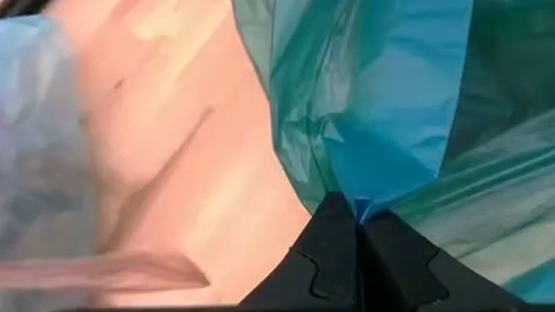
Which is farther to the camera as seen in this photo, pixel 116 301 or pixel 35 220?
pixel 116 301

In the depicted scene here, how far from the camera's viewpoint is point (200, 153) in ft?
1.286

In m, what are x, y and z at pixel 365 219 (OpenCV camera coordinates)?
(0.017, 0.012, 0.086)

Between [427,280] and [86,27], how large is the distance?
1.390 ft

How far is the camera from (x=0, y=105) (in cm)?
32.2

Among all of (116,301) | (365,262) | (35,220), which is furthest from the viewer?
(116,301)

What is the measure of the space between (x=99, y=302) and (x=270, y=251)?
0.139 metres

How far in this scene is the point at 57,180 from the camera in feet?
1.114

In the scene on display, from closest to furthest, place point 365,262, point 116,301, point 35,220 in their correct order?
point 365,262 → point 35,220 → point 116,301

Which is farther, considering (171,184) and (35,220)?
(171,184)

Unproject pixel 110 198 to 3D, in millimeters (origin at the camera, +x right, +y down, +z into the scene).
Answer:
(-138, 35, 390)

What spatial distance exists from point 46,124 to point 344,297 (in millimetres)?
331

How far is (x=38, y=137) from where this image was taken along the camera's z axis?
332 millimetres

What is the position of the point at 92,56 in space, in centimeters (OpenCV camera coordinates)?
(-16.4, -8.9, 41.0)

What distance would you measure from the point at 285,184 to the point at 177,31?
17.0 cm

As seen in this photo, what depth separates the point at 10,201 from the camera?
0.311 meters

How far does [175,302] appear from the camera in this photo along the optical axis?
373 millimetres

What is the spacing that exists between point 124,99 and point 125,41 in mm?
55

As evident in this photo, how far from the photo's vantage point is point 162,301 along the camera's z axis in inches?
14.68

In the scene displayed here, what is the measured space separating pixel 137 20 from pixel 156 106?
0.277 ft

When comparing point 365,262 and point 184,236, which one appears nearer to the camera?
point 365,262

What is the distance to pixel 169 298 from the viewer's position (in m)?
0.373

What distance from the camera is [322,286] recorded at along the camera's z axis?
0.204 feet
